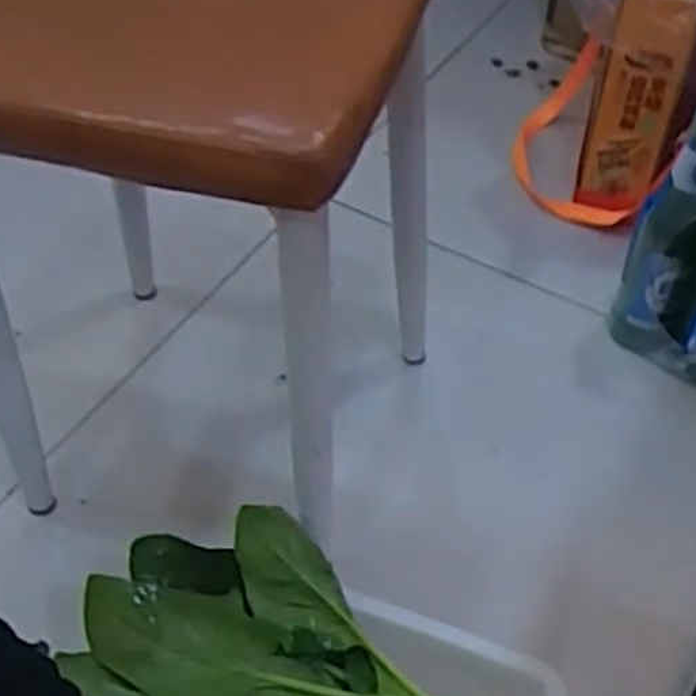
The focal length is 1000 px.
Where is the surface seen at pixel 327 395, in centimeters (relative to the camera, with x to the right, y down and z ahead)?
(-2.0, 4.7, 98.5)

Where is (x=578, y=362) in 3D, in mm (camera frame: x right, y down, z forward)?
(231, 15, 996)

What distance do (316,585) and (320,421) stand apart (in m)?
0.262

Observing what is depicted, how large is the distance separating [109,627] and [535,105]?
35.68 inches

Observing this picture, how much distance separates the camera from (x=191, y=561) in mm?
731

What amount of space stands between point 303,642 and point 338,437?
274mm

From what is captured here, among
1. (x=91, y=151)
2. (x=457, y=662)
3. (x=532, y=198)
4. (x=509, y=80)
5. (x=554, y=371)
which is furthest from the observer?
(x=509, y=80)

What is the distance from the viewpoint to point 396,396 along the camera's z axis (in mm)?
982

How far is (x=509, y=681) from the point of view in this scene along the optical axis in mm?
698

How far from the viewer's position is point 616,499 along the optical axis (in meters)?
0.902

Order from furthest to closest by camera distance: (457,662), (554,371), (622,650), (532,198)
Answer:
(532,198) → (554,371) → (622,650) → (457,662)

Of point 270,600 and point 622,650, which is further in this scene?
point 622,650

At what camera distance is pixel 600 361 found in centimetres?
100.2

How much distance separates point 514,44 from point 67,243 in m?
0.678

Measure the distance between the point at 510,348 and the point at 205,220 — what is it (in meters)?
0.346

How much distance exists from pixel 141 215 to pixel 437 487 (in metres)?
0.438

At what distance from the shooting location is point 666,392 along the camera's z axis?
97.9cm

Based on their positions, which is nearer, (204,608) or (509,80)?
(204,608)

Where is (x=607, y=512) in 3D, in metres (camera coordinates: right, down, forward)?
(0.236, 0.149, 0.895)

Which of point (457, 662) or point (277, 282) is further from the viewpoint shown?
point (277, 282)

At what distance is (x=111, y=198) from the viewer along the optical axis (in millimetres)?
1086

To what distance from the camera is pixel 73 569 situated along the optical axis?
881 mm

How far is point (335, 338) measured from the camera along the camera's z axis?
3.385 ft
